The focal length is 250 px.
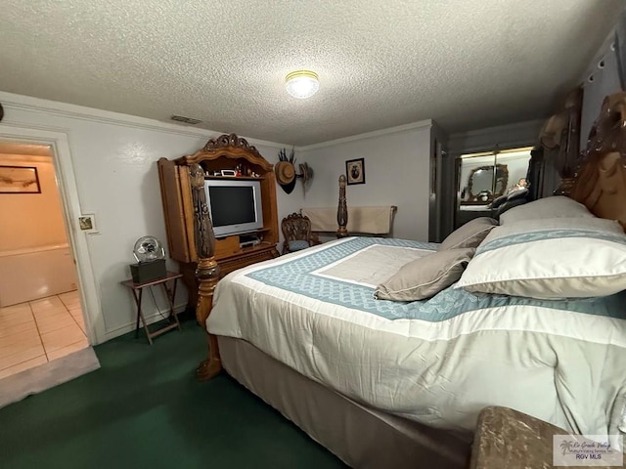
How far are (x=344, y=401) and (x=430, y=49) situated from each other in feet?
6.58

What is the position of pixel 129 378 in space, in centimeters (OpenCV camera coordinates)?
(-136, 107, 185)

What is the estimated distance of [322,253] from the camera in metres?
2.11

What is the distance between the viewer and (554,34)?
1.43 m

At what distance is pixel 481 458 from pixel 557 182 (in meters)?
3.89

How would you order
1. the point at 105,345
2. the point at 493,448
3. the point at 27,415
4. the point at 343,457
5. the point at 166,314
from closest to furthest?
the point at 493,448 < the point at 343,457 < the point at 27,415 < the point at 105,345 < the point at 166,314

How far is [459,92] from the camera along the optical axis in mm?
2230

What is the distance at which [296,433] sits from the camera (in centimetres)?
136

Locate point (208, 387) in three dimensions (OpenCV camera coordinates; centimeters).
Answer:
(-72, 105, 172)

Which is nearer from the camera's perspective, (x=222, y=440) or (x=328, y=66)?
(x=222, y=440)

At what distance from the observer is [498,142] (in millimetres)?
3625

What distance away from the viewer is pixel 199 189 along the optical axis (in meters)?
1.62

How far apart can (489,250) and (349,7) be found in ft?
4.09

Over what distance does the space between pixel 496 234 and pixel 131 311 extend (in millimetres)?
3145

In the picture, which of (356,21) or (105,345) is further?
(105,345)

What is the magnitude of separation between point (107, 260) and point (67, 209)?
54 cm

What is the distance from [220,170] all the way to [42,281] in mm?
3113

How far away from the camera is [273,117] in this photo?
8.80 feet

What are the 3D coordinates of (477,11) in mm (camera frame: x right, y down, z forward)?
(801, -1087, 1217)

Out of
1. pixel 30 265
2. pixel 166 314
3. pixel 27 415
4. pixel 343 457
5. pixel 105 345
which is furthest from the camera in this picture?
pixel 30 265

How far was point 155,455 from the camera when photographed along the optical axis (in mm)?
1263

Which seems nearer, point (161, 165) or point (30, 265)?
point (161, 165)

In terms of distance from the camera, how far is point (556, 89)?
2.27 metres
